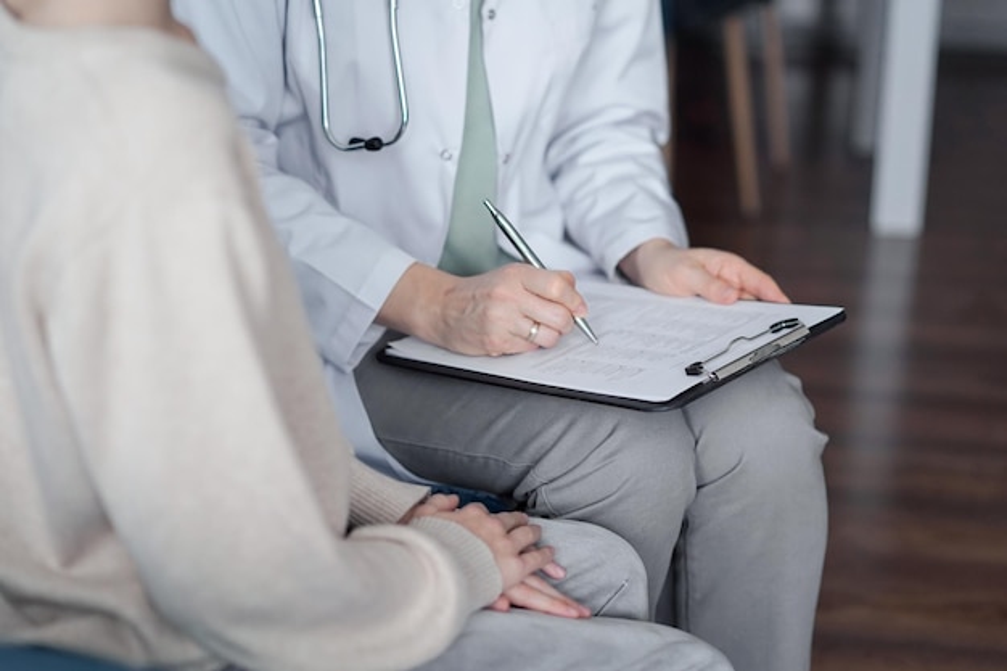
The silver pen seen at (531, 258) is at a depth of 6.0 ft.
Physically, the silver pen seen at (531, 258) is about 0.5 ft in length.
distance from the ribbed sweater cuff seen at (467, 557) to the clipboard seen at (639, 349) is roughly 0.9 ft
The depth of the black clipboard clip is 5.6 ft.
Tip to tip, the clipboard measures about 1.1 ft.
The ribbed sweater cuff seen at (467, 557) lies at roughly 5.0 ft from the camera.
